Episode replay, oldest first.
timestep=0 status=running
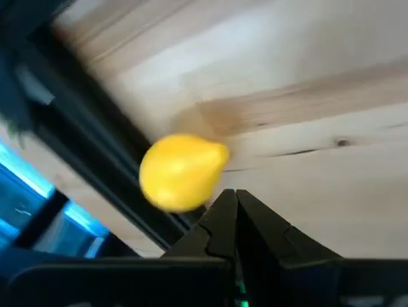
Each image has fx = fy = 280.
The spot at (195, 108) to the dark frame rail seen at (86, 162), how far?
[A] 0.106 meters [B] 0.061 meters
A
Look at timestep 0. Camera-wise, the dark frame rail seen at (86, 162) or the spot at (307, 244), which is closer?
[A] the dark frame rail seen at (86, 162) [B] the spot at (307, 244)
B
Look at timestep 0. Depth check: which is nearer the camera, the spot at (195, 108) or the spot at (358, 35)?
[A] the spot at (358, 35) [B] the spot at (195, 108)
A
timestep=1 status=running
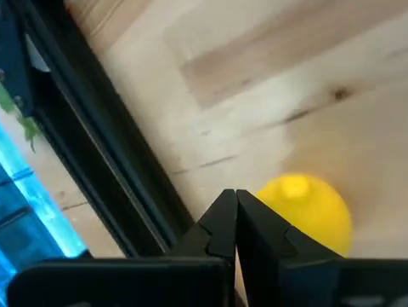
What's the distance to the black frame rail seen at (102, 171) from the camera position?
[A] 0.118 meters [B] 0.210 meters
B
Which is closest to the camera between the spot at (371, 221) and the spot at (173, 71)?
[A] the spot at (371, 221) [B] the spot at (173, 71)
A
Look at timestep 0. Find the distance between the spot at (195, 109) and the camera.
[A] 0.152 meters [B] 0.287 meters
A
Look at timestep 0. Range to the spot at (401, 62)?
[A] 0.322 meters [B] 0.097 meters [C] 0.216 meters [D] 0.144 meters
B
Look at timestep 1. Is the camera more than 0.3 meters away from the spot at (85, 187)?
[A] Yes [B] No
B
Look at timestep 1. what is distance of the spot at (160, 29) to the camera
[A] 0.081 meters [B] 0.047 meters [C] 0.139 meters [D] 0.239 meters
C
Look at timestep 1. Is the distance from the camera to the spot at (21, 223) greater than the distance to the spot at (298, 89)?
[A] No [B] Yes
B
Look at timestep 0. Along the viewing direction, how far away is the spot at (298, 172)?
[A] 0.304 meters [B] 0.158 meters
B
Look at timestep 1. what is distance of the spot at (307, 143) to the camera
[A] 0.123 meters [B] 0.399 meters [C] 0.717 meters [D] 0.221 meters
A
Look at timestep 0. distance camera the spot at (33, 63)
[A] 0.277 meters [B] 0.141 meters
B
